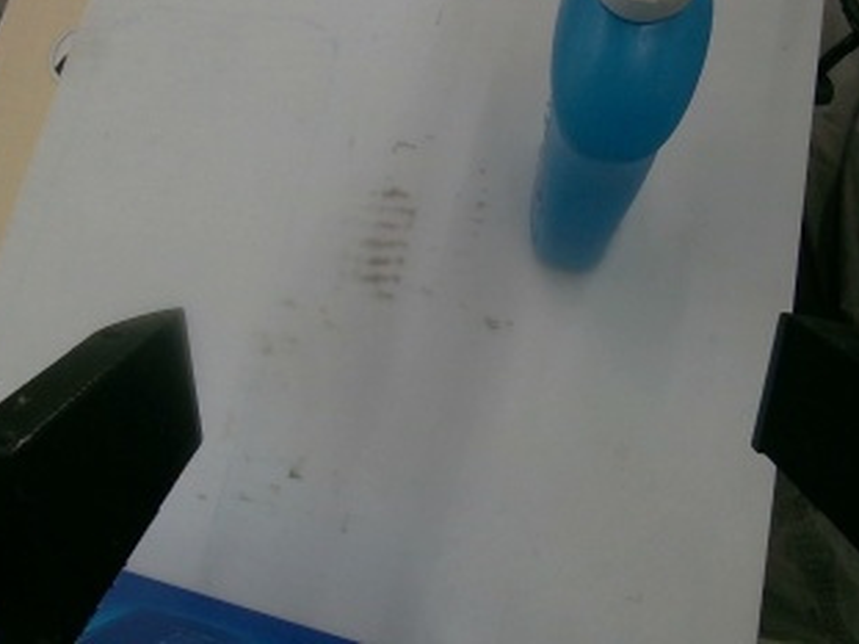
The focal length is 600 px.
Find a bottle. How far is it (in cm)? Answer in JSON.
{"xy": [631, 37], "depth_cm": 19.4}
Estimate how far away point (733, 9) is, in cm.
37.9
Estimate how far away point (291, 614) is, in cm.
33.3
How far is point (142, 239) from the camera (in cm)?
39.9
